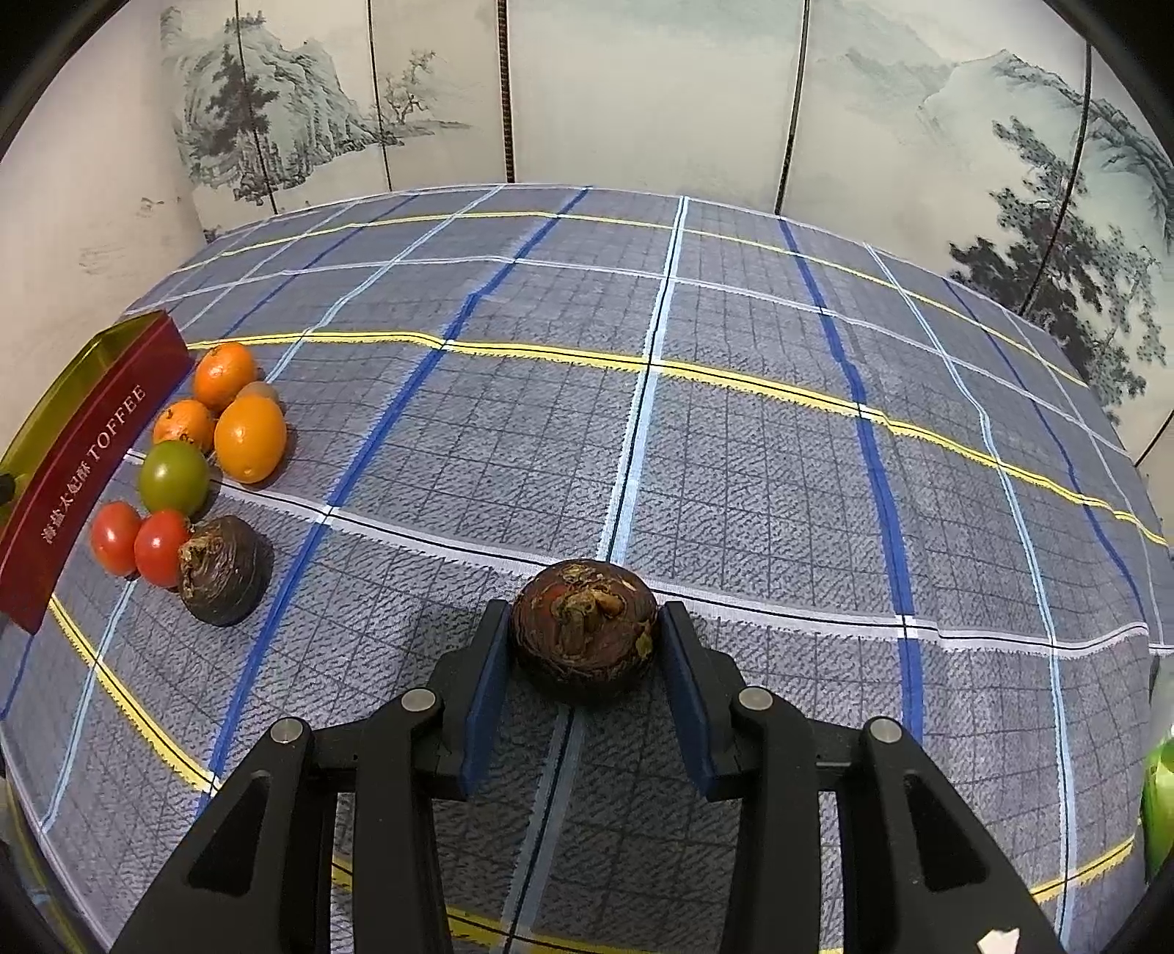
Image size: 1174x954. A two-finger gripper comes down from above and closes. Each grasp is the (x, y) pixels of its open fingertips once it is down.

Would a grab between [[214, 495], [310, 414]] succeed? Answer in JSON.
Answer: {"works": true}

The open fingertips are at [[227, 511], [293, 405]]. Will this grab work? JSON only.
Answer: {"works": true}

